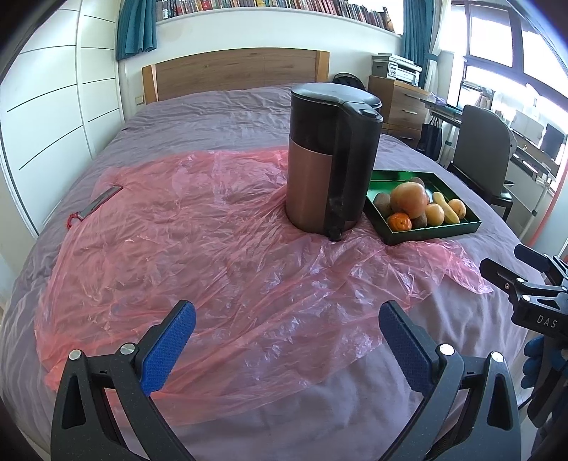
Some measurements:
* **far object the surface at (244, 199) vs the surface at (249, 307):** The surface at (244, 199).
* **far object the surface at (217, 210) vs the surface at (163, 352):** The surface at (217, 210).
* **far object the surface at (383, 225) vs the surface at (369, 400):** The surface at (383, 225).
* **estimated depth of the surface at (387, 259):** 30.6 cm.
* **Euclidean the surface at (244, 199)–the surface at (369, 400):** 38.4 cm.
